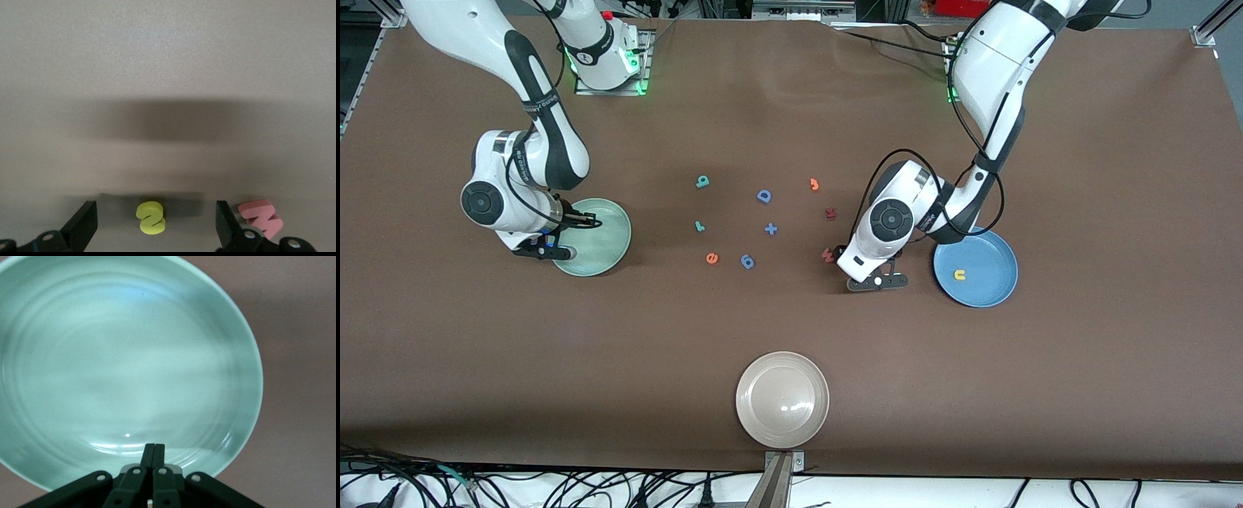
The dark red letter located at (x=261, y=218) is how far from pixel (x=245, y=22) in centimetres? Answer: 14.5
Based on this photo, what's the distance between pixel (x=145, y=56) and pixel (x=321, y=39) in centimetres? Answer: 11.8
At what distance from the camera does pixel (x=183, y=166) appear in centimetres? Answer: 15.5
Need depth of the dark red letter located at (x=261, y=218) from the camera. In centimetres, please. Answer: 15.9
